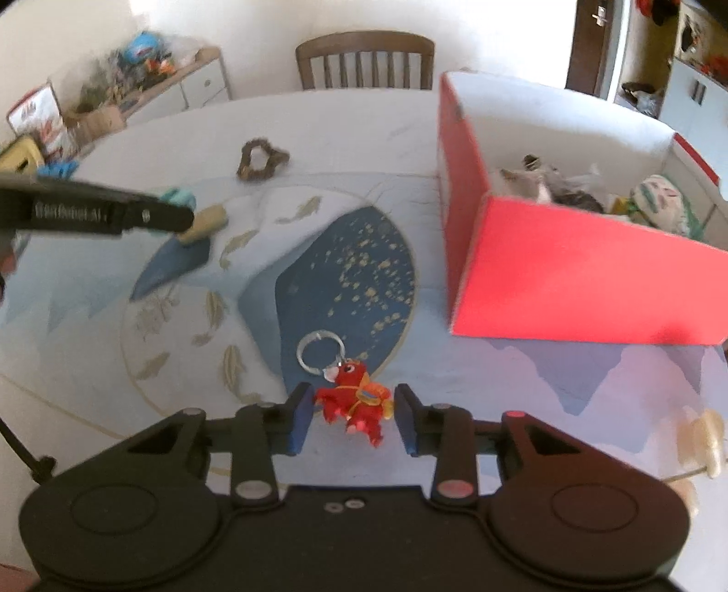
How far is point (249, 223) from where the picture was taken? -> around 30.6 centimeters
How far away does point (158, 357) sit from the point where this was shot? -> around 22.0 centimeters
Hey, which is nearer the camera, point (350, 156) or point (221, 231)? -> point (221, 231)
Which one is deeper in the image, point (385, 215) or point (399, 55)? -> point (399, 55)
